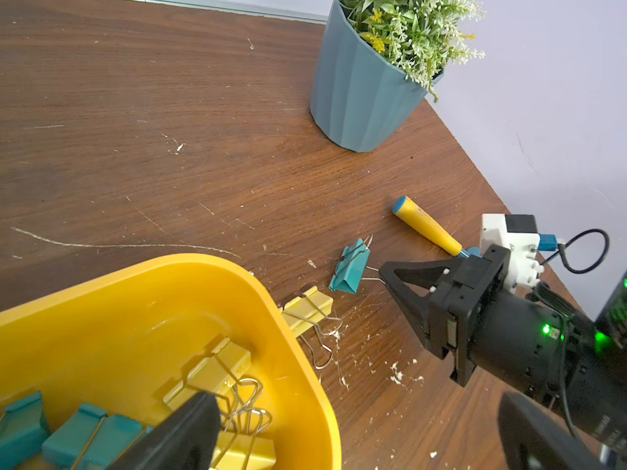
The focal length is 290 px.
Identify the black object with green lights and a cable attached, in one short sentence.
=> It is a robot arm with a gripper at its end.
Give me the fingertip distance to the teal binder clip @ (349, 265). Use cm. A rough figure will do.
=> roughly 19 cm
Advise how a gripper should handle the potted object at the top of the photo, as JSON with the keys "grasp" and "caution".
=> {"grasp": "Hold the sides of the pot firmly and keep it upright.", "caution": "Avoid pulling on or crushing the leaves and flowers."}
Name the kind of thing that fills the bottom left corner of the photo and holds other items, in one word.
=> Bin
